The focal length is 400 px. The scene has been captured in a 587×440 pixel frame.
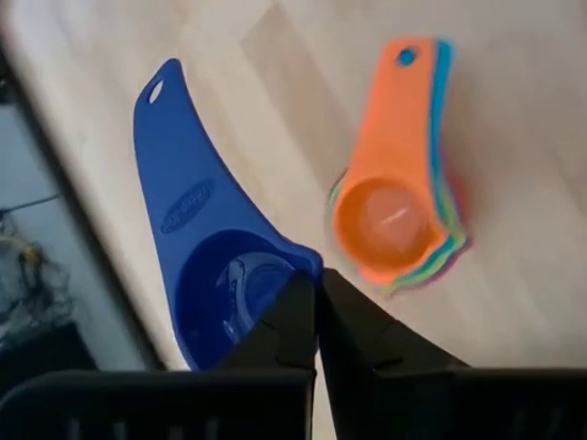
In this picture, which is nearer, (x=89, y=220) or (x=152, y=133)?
(x=152, y=133)

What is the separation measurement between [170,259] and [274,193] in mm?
212

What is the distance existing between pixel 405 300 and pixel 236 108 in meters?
0.211

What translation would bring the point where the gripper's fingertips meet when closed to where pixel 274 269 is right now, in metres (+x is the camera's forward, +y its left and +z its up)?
(0.011, 0.012, 0.005)

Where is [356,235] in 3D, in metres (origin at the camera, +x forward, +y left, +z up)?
(0.241, -0.038, -0.009)

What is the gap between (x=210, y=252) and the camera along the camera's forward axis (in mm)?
129

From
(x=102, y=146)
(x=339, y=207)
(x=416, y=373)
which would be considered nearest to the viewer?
(x=416, y=373)

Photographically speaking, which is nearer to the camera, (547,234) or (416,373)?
(416,373)

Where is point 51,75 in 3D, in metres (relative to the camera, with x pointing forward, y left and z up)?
(0.471, 0.296, 0.178)

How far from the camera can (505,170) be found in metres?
0.249

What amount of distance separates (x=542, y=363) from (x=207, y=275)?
0.793 feet

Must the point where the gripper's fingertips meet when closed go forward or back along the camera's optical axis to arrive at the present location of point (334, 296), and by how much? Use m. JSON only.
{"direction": "back", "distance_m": 0.022}

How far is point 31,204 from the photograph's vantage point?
2382 mm

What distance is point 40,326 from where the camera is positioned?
8.365 feet

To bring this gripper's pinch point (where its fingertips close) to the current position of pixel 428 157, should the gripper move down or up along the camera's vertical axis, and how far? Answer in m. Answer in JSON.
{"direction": "up", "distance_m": 0.053}

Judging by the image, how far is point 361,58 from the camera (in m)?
0.281

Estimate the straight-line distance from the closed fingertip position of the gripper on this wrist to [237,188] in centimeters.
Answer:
4.2

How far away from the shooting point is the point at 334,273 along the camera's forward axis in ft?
0.344

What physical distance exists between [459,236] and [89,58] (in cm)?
42.5

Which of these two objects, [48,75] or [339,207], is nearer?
[339,207]

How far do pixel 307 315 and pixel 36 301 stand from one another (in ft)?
10.139

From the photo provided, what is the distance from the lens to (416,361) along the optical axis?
0.061m

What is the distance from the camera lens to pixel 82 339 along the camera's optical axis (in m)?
2.424

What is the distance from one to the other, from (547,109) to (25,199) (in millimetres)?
2808

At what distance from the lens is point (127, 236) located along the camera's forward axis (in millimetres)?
462

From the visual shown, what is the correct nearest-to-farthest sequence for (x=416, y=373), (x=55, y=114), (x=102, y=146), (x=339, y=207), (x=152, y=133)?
(x=416, y=373) < (x=152, y=133) < (x=339, y=207) < (x=102, y=146) < (x=55, y=114)

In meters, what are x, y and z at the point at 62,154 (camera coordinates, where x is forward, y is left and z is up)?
(0.495, 0.297, 0.084)
